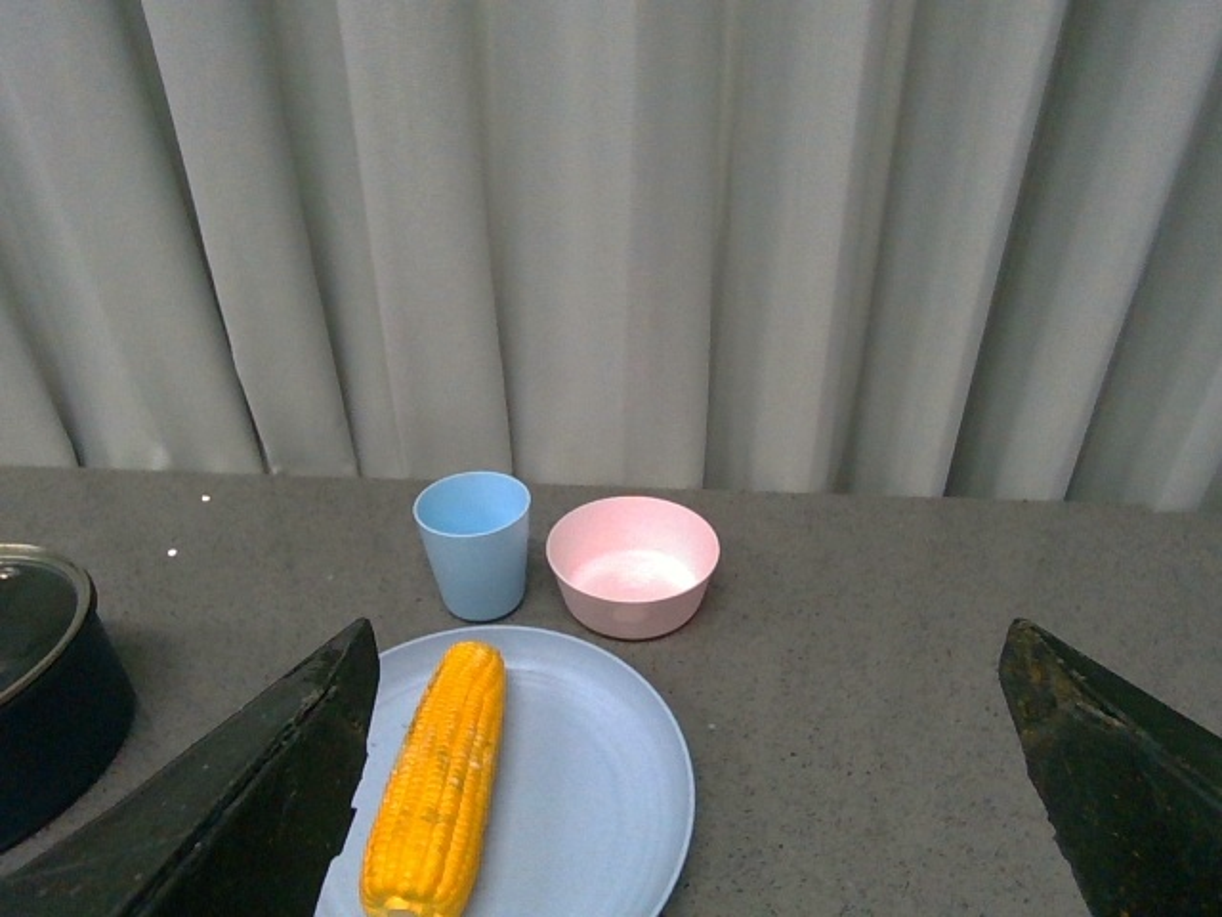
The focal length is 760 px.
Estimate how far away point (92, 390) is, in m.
0.678
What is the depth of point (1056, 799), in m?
0.089
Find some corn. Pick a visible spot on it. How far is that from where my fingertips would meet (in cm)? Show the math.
Where the fingertips would meet: at (671, 638), depth ~ 10.0 cm
Corn: at (436, 774), depth ~ 36.1 cm
Ahead = object depth - fingertip depth = 36.1 - 10.0 = 26.1 cm
Right of the fingertips ~ -9.2 cm
Down from the fingertips ~ 12.4 cm
Straight-line distance = sqrt(ahead**2 + right**2 + down**2) = sqrt(26.1**2 + (-9.2)**2 + 12.4**2) = 30.3 cm
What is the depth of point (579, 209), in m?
0.558
